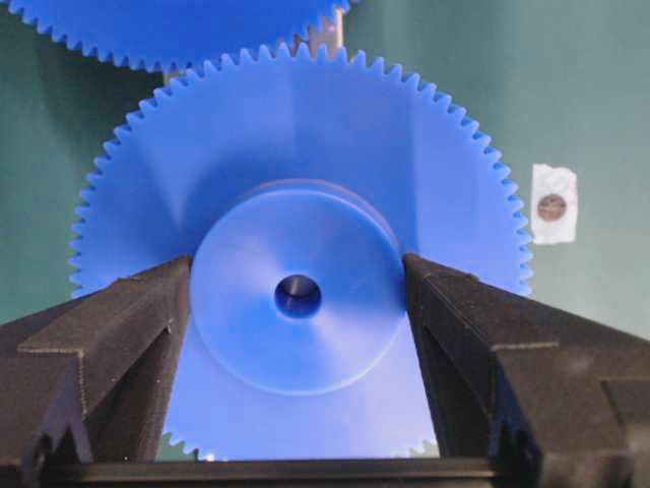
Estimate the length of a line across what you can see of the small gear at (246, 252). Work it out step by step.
Physical size ≈ 11.9 cm
Edge pixels: (75, 255), (525, 248)
Apparent size = √((525 − 75)² + (255 − 248)²) = 450 px
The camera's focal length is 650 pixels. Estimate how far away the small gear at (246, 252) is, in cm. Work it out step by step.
Depth = focal length × physical size ÷ apparent size = 650 × 11.9 ÷ 450 = 17.2 cm
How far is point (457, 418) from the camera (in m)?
0.127
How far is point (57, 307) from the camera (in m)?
0.121
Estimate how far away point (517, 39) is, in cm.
24.1
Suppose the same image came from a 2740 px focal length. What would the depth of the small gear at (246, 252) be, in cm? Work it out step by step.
Depth = focal length × physical size ÷ apparent size = 2740 × 11.9 ÷ 450 = 72.5 cm
